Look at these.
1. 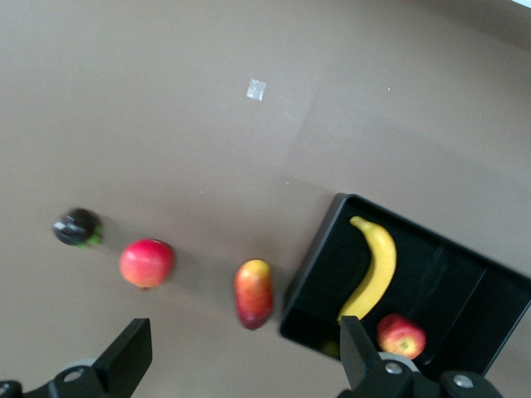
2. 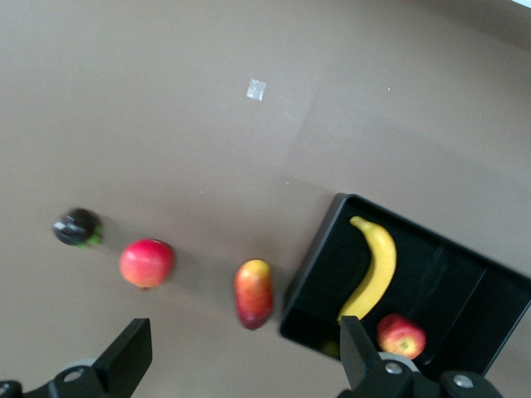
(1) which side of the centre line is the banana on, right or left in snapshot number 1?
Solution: right
